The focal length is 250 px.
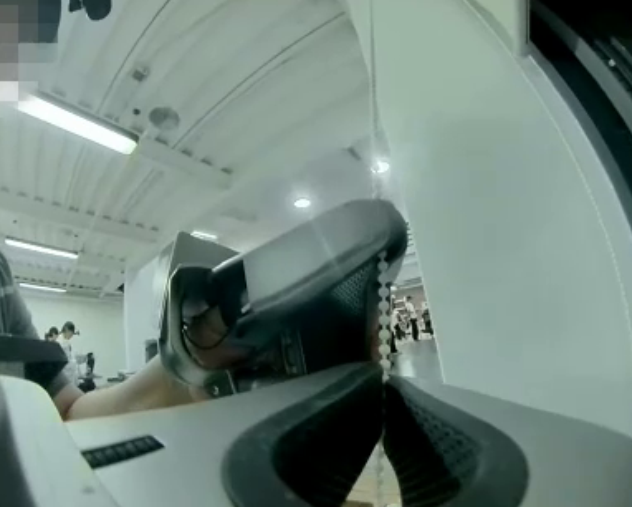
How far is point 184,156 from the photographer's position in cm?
213.4

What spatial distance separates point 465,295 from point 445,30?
0.420 meters

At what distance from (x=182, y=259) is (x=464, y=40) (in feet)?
1.498

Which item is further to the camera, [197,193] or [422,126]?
[197,193]

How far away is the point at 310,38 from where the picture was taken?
1243 millimetres

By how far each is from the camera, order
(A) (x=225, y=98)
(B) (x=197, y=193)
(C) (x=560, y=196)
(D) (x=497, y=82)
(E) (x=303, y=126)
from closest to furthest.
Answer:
(C) (x=560, y=196)
(D) (x=497, y=82)
(A) (x=225, y=98)
(E) (x=303, y=126)
(B) (x=197, y=193)

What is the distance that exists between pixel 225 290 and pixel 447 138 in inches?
11.63

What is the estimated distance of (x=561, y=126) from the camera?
174mm

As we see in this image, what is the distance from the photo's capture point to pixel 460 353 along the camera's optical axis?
0.224m

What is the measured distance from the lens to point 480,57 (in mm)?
246

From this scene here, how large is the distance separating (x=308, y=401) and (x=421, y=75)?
419 mm

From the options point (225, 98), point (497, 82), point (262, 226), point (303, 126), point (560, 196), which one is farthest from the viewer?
point (262, 226)

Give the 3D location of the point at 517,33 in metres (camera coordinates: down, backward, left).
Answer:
(-0.314, -0.201, -0.254)

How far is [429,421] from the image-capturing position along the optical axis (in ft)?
0.225

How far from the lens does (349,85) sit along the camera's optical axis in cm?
158.5

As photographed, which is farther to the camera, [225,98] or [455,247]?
[225,98]

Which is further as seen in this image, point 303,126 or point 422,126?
point 303,126

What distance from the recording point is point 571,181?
16.7 centimetres

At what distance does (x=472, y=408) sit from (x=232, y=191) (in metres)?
2.614

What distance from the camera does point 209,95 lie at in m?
1.589

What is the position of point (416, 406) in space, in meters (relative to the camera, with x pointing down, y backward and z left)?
(0.056, -0.076, -0.033)

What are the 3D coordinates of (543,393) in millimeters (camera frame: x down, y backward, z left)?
(145, -161, -214)

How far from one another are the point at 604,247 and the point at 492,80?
255 millimetres
